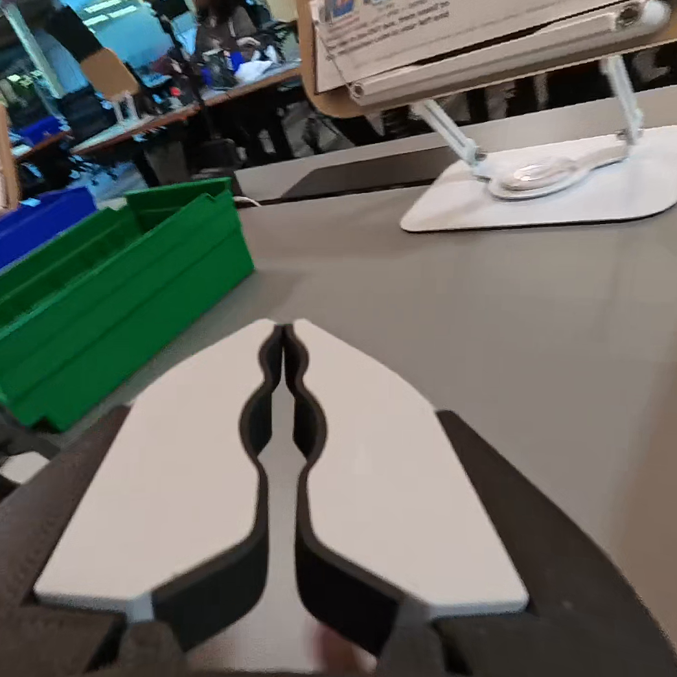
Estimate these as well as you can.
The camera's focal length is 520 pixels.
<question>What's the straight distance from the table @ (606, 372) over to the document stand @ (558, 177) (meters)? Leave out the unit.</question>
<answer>0.248</answer>
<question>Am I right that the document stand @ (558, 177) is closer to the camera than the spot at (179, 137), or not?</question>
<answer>Yes</answer>
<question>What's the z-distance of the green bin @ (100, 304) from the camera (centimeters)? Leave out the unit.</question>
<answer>43.1</answer>
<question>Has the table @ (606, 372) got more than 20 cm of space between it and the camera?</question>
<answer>Yes</answer>
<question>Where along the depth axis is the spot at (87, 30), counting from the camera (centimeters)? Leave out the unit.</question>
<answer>242.3</answer>
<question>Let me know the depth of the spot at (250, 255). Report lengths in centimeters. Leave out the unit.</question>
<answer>61.8</answer>
